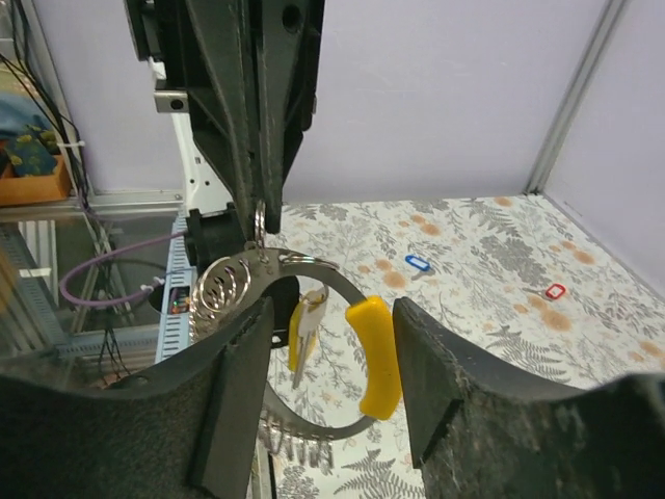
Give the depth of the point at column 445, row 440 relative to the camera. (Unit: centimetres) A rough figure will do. roughly 8 cm
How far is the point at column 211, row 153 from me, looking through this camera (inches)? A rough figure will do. roughly 7 in
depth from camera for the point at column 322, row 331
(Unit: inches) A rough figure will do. roughly 23 in
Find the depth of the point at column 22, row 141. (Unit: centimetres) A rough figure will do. roughly 77 cm
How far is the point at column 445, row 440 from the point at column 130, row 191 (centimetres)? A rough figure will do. roughly 86 cm
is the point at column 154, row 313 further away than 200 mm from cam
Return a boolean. true
